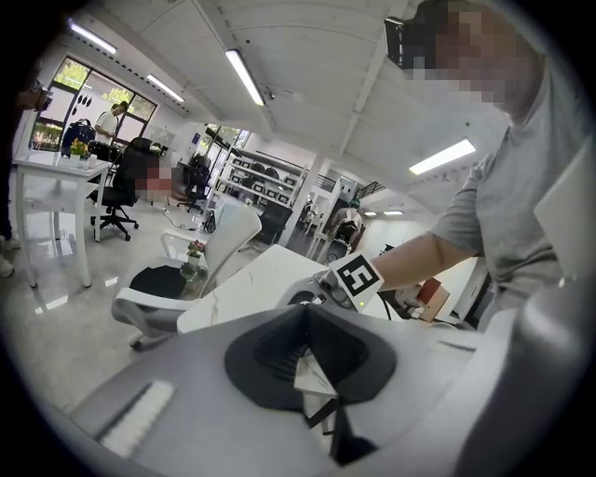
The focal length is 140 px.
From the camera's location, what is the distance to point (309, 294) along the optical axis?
0.797ft

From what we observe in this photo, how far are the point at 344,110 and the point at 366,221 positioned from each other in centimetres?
478.4

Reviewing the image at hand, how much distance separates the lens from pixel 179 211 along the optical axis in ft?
8.414

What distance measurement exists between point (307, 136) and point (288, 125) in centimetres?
58.8

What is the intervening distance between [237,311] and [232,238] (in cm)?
34.8

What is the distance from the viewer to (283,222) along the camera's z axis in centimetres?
262.7

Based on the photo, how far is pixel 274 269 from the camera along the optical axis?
1.849 ft

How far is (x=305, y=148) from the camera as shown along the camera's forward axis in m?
3.357

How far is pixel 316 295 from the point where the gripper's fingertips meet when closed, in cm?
13.9

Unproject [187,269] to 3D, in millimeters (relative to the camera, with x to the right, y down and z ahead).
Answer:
(-582, 168, 589)

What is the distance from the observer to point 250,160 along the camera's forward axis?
10.413 feet

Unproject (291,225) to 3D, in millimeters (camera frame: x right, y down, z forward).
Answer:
(-256, -285, 3639)

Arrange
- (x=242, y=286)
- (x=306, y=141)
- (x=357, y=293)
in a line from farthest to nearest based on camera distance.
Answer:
(x=306, y=141) > (x=242, y=286) > (x=357, y=293)

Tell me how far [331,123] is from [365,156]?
123.2 centimetres

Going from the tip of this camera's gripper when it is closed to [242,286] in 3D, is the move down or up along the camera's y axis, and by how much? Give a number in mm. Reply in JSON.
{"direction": "down", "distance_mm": 86}

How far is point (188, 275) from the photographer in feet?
1.897

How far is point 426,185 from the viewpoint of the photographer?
96.66 inches

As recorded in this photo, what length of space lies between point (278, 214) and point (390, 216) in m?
4.752

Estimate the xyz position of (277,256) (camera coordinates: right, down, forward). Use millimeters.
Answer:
(-128, 103, 712)

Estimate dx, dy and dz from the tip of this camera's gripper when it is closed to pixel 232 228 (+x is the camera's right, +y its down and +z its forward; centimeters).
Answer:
(-33.3, -9.1, 50.5)

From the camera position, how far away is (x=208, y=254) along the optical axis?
699 mm

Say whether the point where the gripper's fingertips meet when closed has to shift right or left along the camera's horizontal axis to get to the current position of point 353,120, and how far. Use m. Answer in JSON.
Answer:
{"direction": "right", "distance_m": 0.829}

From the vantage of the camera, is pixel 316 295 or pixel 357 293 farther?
pixel 316 295

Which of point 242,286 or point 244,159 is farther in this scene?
point 244,159

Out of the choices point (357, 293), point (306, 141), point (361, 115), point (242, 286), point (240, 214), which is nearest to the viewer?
point (357, 293)

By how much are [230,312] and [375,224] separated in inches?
255.43

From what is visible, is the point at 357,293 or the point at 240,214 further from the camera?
the point at 240,214
